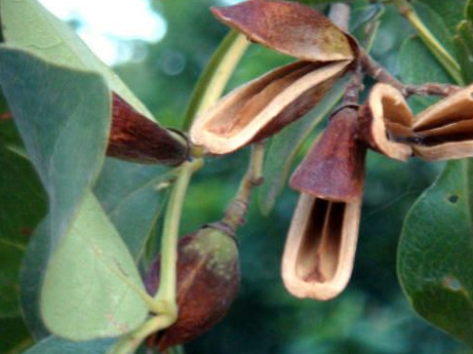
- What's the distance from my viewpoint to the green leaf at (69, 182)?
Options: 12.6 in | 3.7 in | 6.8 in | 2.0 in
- 12.6 in
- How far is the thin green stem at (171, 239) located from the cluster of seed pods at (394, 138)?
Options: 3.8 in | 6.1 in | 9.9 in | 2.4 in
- 2.4 in
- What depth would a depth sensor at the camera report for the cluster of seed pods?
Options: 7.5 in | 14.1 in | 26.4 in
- 14.1 in
